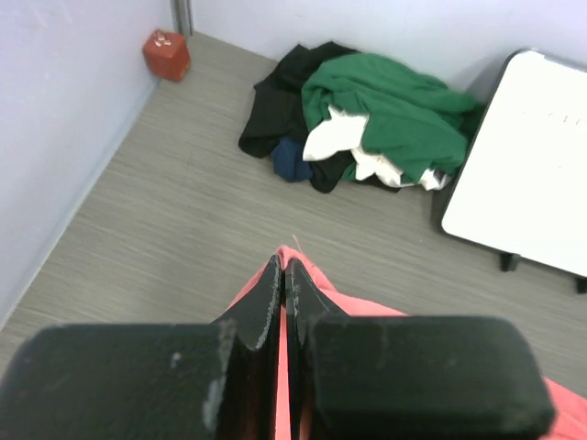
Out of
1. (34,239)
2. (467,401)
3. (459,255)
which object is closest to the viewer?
(467,401)

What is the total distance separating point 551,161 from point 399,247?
268mm

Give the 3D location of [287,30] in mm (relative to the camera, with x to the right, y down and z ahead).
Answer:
(-12, -339, 633)

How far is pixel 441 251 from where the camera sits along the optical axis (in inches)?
23.73

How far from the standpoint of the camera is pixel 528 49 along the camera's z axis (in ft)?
1.73

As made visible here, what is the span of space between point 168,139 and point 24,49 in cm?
23.9

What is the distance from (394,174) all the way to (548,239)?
28.4cm

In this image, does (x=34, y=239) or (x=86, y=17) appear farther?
(x=34, y=239)

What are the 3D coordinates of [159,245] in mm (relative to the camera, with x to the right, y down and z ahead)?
(-199, 34, 530)

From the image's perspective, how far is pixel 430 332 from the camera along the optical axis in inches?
1.32

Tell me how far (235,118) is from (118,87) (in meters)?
0.19

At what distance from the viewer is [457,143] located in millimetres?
553

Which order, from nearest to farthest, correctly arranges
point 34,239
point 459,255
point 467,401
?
point 467,401
point 34,239
point 459,255

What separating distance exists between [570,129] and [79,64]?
70.6 cm

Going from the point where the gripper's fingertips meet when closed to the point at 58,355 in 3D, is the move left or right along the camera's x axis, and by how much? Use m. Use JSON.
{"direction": "left", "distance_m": 0.018}

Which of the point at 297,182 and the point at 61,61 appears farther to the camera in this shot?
the point at 297,182

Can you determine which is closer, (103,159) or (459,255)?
(103,159)

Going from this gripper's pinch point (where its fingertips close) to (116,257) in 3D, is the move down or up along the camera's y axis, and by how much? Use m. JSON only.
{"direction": "down", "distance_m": 0.032}

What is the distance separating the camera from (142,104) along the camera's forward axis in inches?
24.30

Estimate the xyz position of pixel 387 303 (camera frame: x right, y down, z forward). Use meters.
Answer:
(0.143, 0.126, 0.553)

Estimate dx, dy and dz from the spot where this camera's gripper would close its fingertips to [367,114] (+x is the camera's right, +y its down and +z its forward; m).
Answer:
(0.107, -0.172, 0.363)

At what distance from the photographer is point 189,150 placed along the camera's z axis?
59.7cm

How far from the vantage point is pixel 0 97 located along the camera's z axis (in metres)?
0.37

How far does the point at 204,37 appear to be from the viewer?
694mm

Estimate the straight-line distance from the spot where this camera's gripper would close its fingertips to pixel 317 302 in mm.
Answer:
55

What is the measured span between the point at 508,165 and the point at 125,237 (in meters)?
0.59

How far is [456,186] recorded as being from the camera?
0.57 metres
